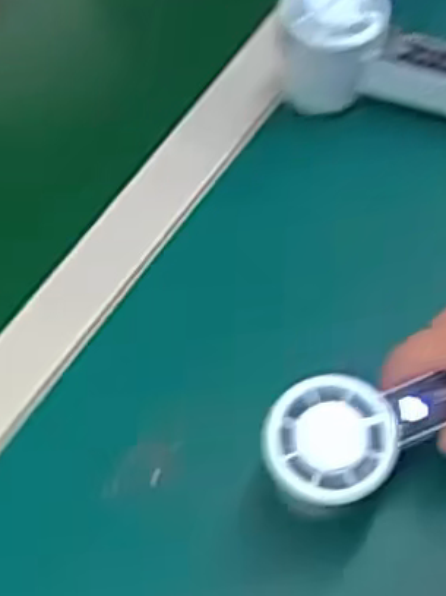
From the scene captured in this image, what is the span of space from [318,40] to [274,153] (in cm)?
6.9

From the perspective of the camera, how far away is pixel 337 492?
1.376ft

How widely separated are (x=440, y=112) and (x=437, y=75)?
22 mm

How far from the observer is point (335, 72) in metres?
0.612

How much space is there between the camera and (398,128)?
622 mm

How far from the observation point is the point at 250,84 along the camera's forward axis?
64.6 centimetres

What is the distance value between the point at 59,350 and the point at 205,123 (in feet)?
0.596

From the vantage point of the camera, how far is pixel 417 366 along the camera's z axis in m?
0.457

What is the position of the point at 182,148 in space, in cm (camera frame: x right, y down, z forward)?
(-2.5, -9.0, 61.9)

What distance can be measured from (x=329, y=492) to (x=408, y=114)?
11.46 inches

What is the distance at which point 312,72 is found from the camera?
2.037 ft

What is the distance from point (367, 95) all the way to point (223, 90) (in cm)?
9.3

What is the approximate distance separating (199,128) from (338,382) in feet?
0.810

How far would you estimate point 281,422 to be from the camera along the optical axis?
1.424 ft

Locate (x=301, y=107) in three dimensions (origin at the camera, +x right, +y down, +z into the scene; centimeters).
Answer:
(5.0, -11.7, 63.5)

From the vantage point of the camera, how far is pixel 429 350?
45.4 centimetres

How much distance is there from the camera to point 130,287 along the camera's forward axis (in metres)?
0.561

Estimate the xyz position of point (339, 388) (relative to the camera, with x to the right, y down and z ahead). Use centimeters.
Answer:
(5.3, 4.1, 43.7)
